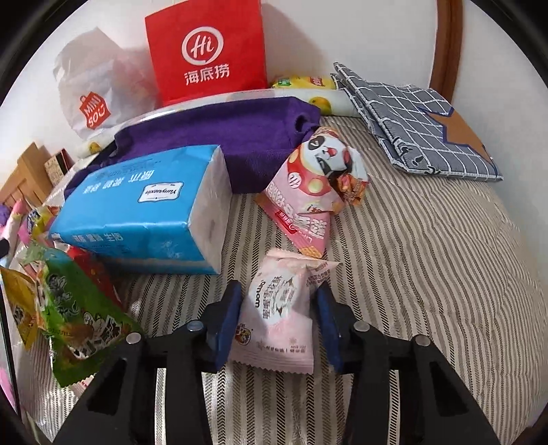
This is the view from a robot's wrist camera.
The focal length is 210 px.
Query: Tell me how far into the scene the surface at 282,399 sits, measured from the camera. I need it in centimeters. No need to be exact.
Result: about 8 centimeters
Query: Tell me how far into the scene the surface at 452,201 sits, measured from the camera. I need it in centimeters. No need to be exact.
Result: about 18 centimeters
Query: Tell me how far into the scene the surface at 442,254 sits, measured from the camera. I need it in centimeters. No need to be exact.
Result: about 14 centimeters
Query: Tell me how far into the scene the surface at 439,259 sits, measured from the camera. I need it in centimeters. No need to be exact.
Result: about 13 centimeters
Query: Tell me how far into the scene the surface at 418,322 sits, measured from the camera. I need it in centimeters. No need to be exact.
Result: about 10 centimeters
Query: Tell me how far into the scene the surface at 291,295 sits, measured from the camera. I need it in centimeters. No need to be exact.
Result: about 10 centimeters
